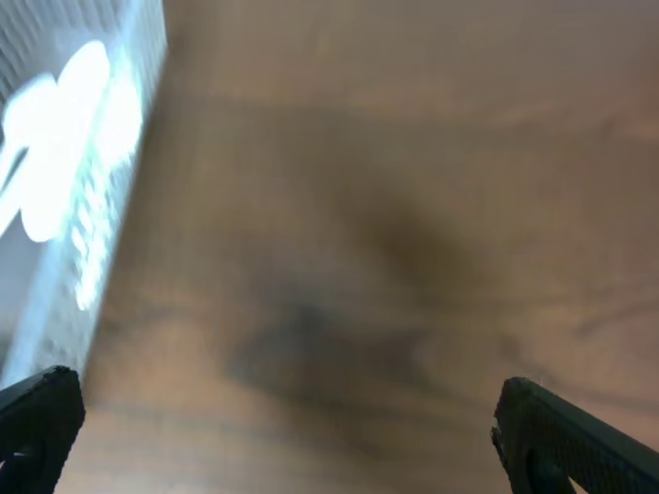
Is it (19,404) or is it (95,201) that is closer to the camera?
(19,404)

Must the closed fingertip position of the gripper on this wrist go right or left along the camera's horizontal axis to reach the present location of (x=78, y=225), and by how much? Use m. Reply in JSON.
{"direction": "left", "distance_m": 0.118}

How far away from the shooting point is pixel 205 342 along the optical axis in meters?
0.269

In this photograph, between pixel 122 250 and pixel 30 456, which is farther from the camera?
pixel 122 250

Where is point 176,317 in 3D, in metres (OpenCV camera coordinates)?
(-0.097, 0.045, 0.273)

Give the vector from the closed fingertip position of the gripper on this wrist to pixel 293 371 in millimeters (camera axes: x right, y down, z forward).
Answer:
(-13, 41, 176)

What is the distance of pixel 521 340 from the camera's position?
0.988 ft

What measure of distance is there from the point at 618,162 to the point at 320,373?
30.2 cm

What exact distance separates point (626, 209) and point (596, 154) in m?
0.053

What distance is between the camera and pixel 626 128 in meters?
0.403

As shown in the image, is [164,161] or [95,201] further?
[164,161]

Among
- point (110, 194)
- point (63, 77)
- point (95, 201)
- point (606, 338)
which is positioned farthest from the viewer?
point (63, 77)

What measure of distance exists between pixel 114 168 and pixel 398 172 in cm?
20.4

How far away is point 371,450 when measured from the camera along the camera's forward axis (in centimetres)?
25.8

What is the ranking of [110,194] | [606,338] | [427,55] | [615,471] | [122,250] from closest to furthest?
[615,471] → [110,194] → [122,250] → [606,338] → [427,55]

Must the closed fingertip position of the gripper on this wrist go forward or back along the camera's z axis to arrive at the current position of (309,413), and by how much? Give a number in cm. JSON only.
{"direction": "forward", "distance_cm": 16.6}

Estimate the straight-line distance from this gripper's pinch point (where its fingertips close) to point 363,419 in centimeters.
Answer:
18.5

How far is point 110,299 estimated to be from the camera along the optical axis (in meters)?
0.271

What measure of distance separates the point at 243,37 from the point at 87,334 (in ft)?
0.931

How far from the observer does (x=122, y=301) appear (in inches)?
10.70

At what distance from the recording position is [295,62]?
384 millimetres

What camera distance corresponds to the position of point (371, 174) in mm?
343

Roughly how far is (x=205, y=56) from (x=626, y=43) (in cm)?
40.2

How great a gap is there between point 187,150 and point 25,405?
0.278 meters

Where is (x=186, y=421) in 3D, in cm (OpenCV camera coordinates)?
(-8.2, 10.0, 24.8)

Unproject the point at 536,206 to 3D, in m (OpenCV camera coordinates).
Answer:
(0.155, -0.031, 0.352)

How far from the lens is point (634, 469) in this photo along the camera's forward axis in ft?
0.220
